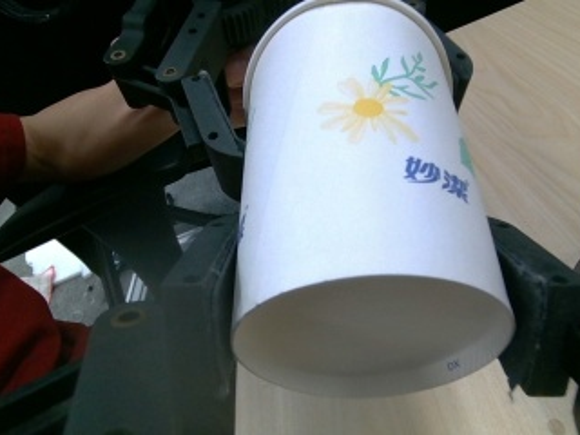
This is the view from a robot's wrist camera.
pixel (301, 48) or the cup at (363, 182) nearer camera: The cup at (363, 182).
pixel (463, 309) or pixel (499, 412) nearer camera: Pixel (463, 309).
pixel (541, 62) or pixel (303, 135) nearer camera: Pixel (303, 135).
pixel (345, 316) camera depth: 0.06 m.
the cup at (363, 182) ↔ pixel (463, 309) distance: 0.03 m.
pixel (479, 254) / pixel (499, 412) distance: 0.15 m.
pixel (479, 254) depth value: 0.06 m.
